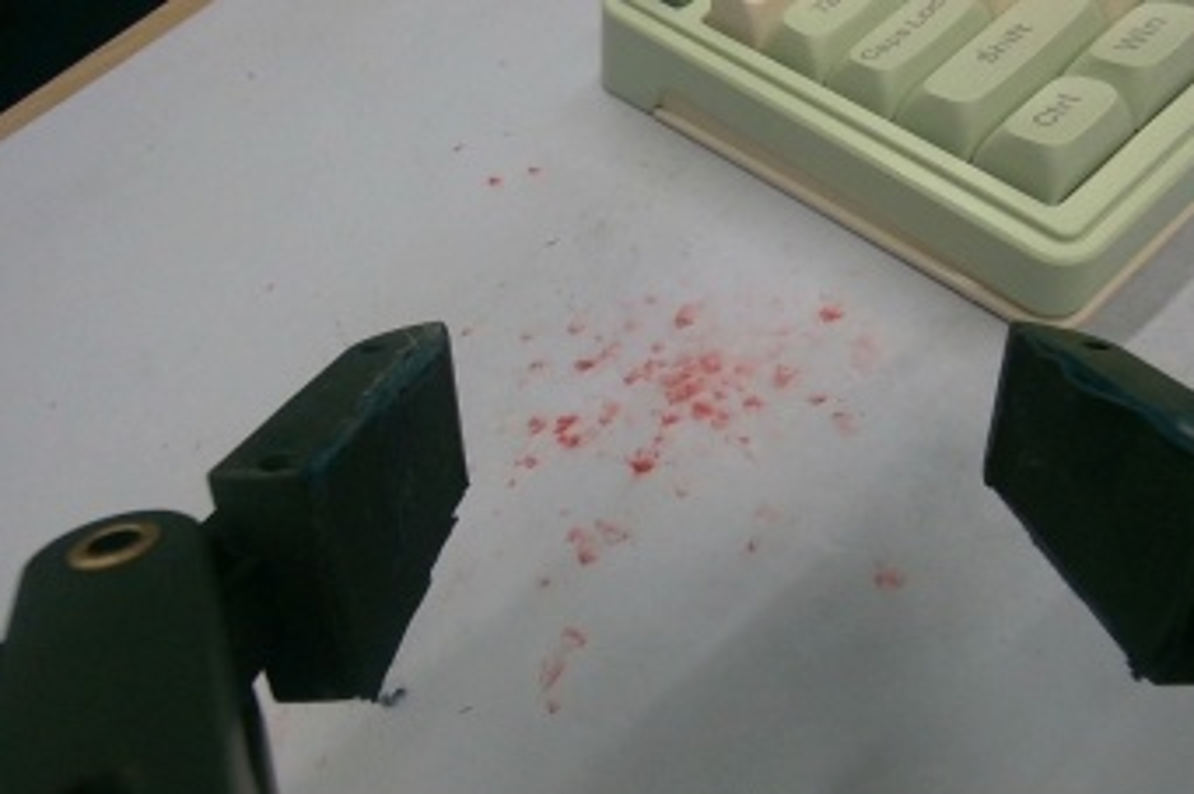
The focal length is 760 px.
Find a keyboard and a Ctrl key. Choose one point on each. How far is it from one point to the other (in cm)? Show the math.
Keyboard: pixel (1013, 131), depth ≈ 13.3 cm
Ctrl key: pixel (1066, 131), depth ≈ 12.9 cm
Gap across the image ≈ 0.8 cm
Depth gap = 13.3 − 12.9 = 0.4 cm
Total distance = √(gap across the image² + depth gap²) = √(0.8² + 0.4²) = 0.9 cm
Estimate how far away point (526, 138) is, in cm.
22.0
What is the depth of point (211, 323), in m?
0.215
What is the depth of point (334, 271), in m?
0.212
